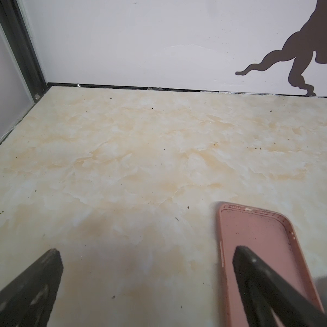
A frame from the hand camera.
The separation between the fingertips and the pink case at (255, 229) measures 15 cm.
